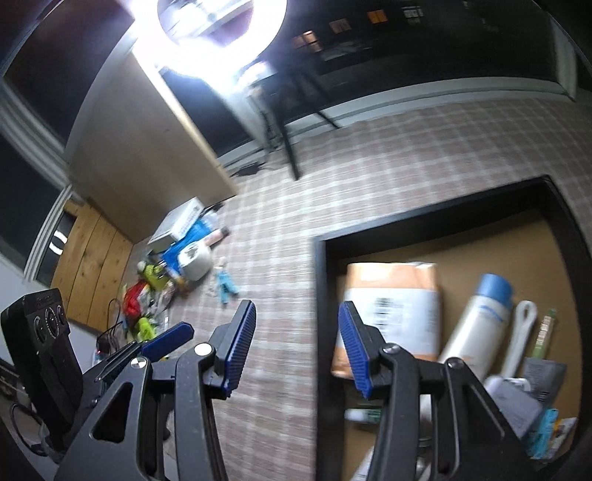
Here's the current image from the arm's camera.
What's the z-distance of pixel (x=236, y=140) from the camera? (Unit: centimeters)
About 51.8 cm
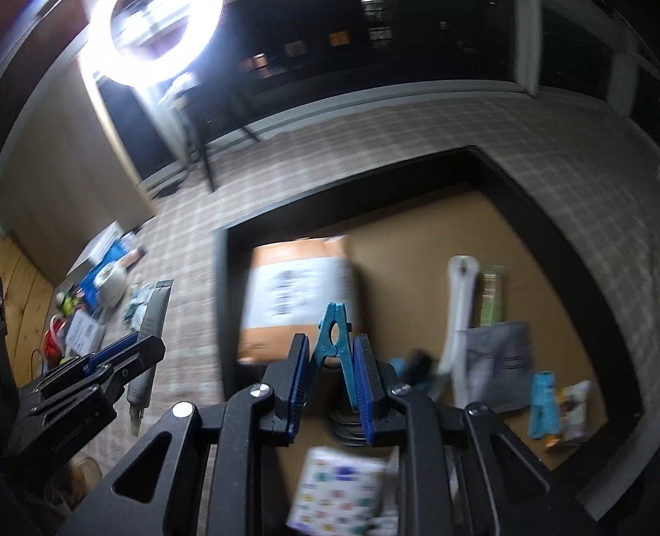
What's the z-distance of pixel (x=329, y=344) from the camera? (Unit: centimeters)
About 11.8 cm
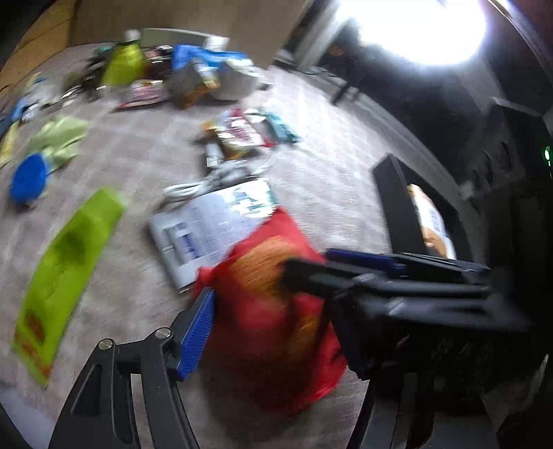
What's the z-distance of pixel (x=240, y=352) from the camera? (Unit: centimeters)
About 10.0 cm
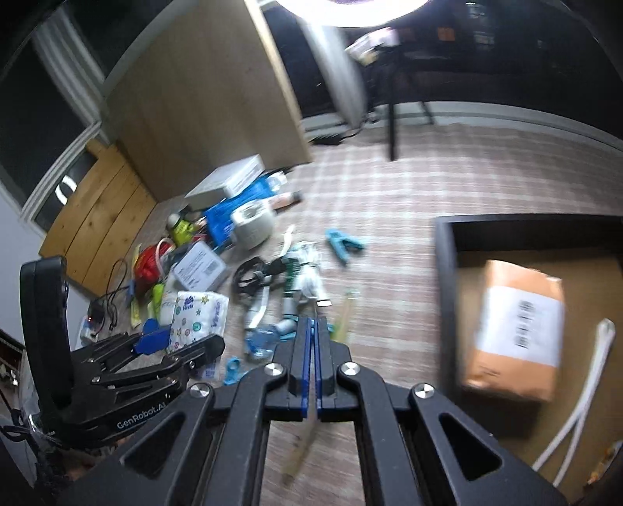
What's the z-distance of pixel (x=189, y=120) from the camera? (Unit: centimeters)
About 39.9 cm
